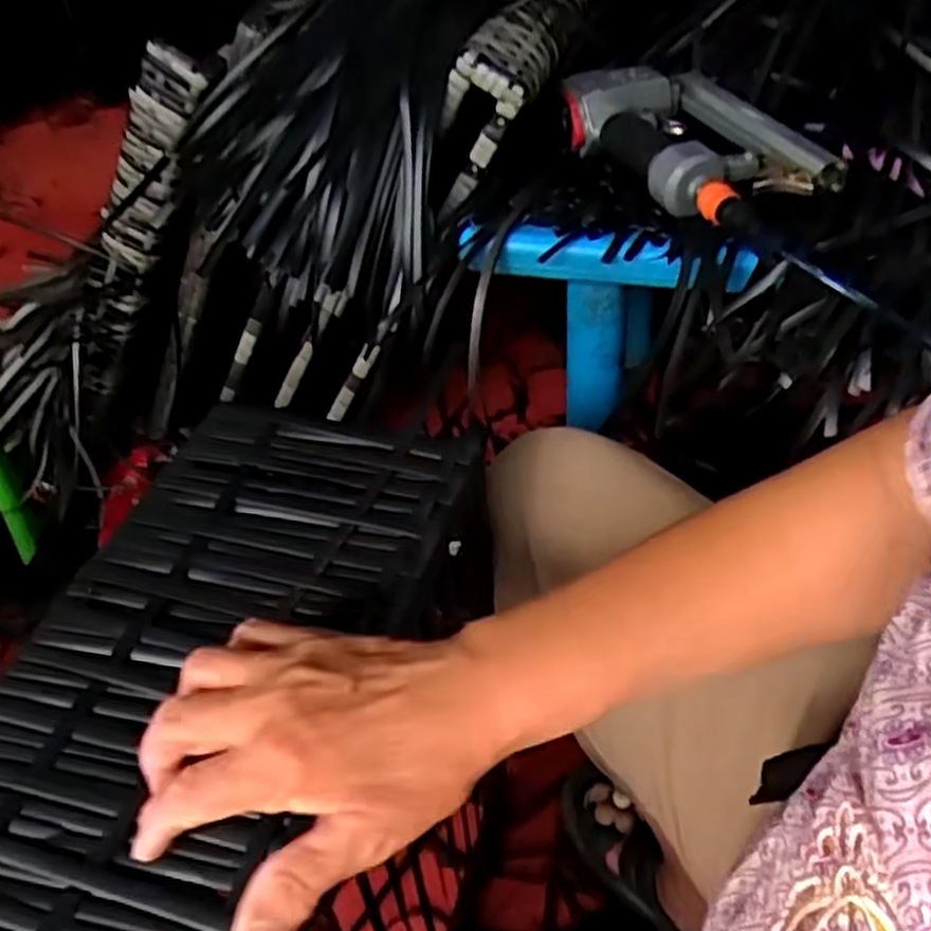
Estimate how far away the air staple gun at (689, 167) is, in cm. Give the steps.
Opposite edges: (564, 81), (841, 185)
True size: about 24.9 cm
Size in the image = sqrt((841 - 564)^2 + (185 - 81)^2) = 296 px
Focal length: about 840 px
Depth = focal length * true size / size in the image = 840 * 24.9 / 296 = 70.7 cm
